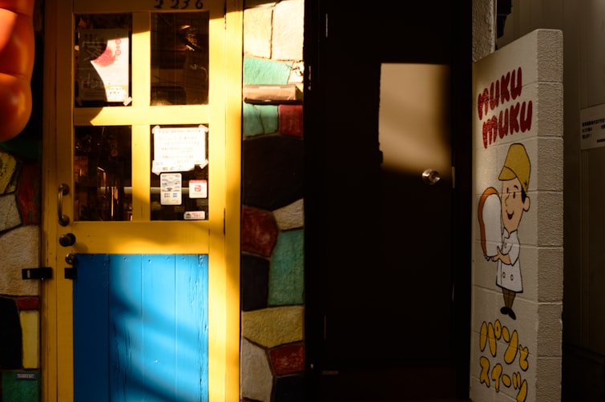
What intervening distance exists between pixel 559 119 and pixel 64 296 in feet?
10.1

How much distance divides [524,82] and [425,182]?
0.92 meters

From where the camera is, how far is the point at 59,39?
12.3 feet

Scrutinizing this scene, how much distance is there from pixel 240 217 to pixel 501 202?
1.56 meters

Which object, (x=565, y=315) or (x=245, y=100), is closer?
(x=245, y=100)

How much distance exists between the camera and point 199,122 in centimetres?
370

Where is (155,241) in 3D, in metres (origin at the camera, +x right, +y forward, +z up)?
(-0.93, 3.67, -0.25)

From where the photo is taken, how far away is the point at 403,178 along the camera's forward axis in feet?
12.7

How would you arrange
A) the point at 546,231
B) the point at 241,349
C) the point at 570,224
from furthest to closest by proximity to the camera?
the point at 570,224, the point at 241,349, the point at 546,231

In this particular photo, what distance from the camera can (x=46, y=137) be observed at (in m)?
3.71

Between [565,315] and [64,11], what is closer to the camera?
[64,11]

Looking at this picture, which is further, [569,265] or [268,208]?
[569,265]

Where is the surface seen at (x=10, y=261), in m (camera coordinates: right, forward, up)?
(-1.83, 3.65, -0.38)

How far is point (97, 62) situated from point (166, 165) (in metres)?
0.81

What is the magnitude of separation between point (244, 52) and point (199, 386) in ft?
6.92

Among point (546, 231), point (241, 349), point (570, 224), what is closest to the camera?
point (546, 231)

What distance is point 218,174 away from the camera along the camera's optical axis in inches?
145

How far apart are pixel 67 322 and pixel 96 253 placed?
47cm

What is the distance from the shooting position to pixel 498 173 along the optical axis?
3495 mm

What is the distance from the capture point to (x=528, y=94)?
125 inches

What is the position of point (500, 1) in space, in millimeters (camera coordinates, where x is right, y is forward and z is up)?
(1485, 4445, 1499)

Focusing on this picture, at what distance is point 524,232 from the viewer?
319cm

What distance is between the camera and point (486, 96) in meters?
3.68
